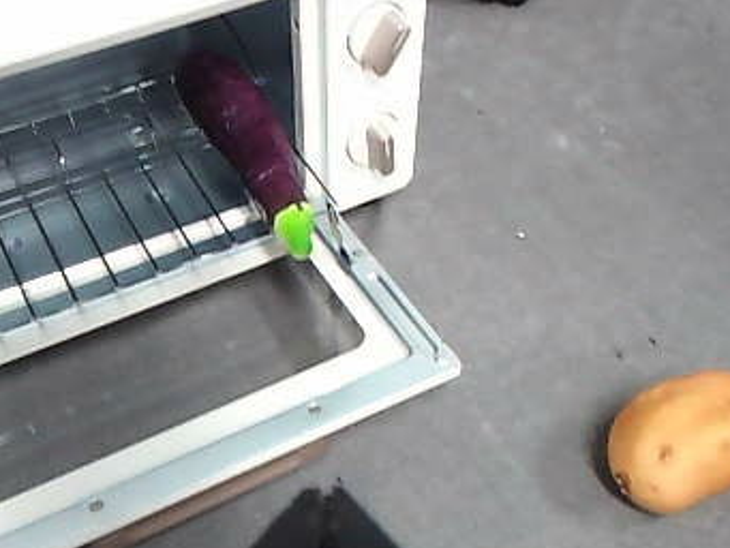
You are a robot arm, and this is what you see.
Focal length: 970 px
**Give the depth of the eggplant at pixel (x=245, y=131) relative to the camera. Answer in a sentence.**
That's 55.3 cm.

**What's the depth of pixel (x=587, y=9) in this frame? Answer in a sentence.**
It's 84.5 cm away.

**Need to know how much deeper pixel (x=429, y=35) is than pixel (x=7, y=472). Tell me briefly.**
About 28.9 cm further away.

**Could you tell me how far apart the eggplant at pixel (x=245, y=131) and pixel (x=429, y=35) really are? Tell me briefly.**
Looks like 31.6 cm.

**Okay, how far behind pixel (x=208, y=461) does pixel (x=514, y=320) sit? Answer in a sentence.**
That's about 13.0 cm.

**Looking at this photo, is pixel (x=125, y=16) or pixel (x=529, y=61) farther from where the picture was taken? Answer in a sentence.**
Pixel (x=529, y=61) sits farther back.

